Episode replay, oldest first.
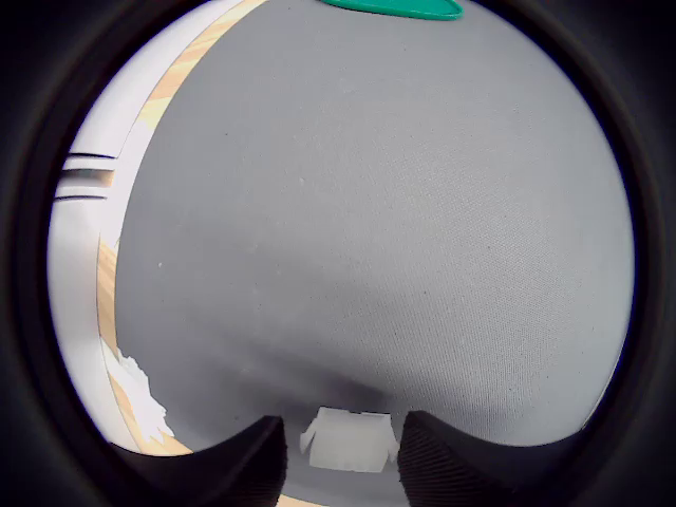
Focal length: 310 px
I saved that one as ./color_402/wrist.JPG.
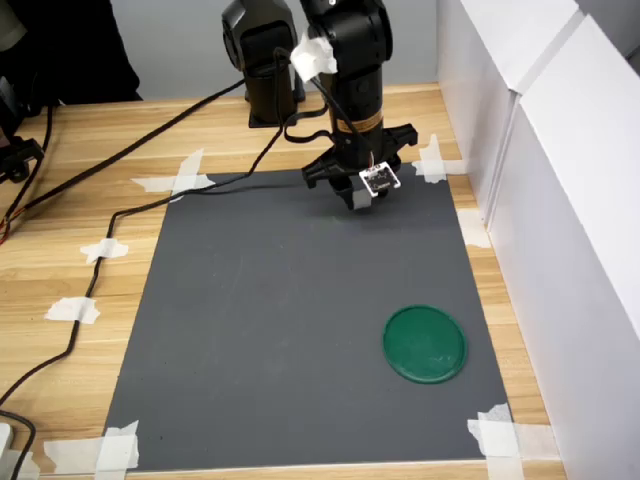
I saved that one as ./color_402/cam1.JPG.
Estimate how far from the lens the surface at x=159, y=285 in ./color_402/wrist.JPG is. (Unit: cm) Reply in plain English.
Roughly 9.2 centimetres.
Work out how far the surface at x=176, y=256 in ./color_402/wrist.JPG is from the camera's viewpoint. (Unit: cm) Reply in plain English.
It's about 9.0 centimetres away.
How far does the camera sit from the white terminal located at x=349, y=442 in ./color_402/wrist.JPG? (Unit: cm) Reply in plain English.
Approximately 7.1 centimetres.
